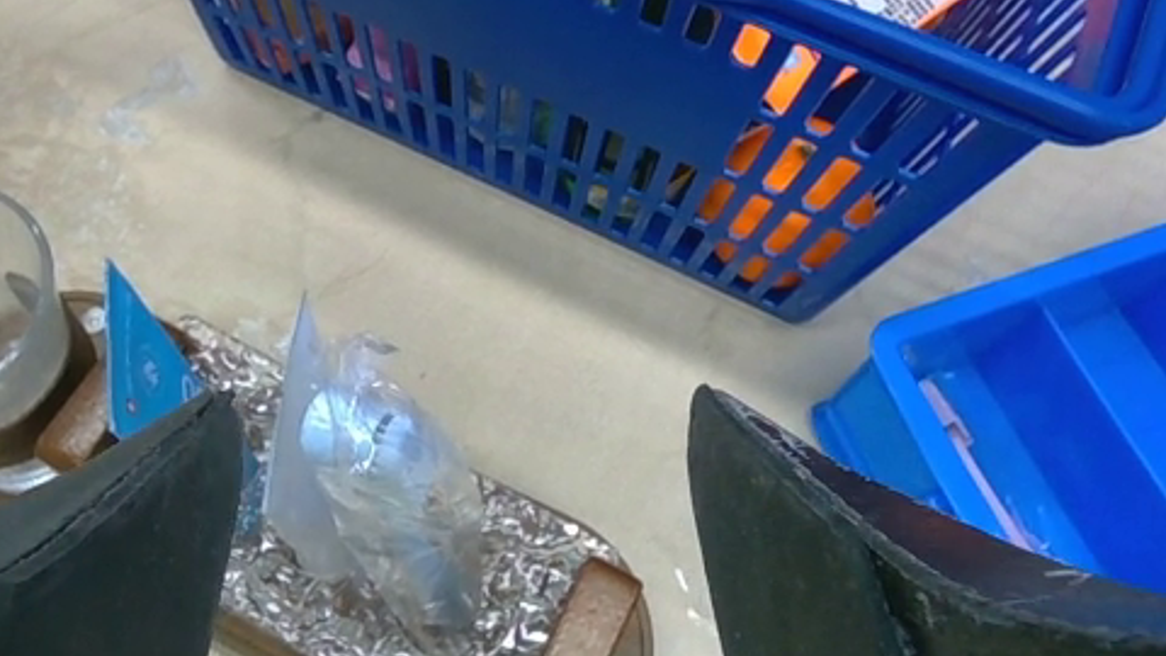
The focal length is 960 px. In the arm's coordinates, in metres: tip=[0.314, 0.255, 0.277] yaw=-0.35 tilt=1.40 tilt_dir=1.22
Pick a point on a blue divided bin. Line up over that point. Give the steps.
Blue divided bin: pixel (1048, 404)
Where the gripper would land: (459, 613)
Gap right in the image ~ 0.242 m
Gap up in the image ~ 0.098 m
Image right, in the arm's axes = (cos(yaw), sin(yaw)) = (cos(-0.35), sin(-0.35)) = (0.939, -0.343)
Image up, in the arm's axes = (-sin(yaw), cos(yaw)) = (0.343, 0.939)
Move = gap right * image right + gap up * image up = 0.242 * (0.939, -0.343) + 0.098 * (0.343, 0.939) = (0.261, 0.009) m
Target = tip + move = (0.314, 0.255) + (0.261, 0.009) = (0.575, 0.264) m
Distance to move = sqrt(0.261**2 + 0.009**2) = 0.261 m
Already lined up (within 0.02 m)? 0.261 >= 0.02, so no
